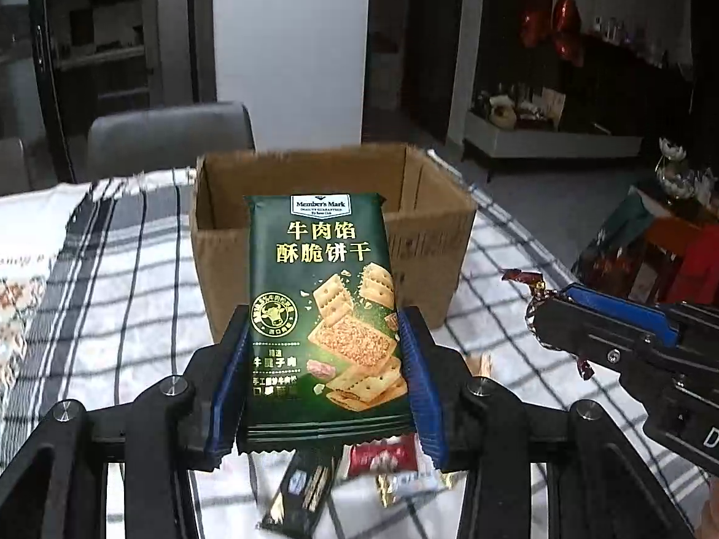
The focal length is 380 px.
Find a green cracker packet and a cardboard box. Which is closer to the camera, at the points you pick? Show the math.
Green cracker packet: at (329, 382), depth ≈ 9.9 cm
Cardboard box: at (417, 241), depth ≈ 30.1 cm
Compare the depths: 9.9 < 30.1
Closer to the camera: green cracker packet
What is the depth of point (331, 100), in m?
1.501
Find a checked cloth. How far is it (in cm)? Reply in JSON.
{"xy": [121, 318], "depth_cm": 37.6}
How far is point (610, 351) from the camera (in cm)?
9.6
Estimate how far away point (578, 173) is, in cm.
263.5
